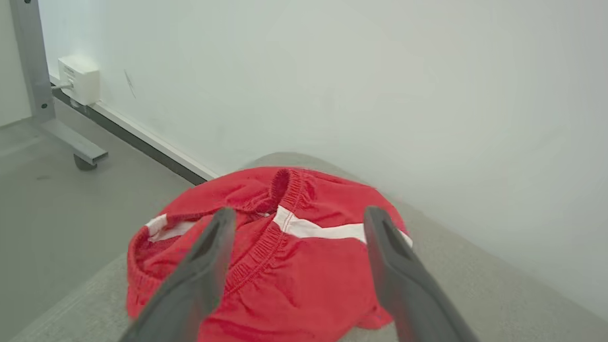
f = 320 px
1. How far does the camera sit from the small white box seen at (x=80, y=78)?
0.748 m
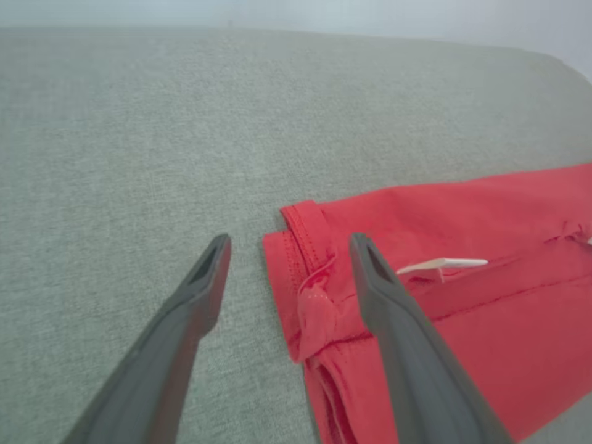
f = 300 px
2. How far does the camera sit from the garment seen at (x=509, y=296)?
0.202 m
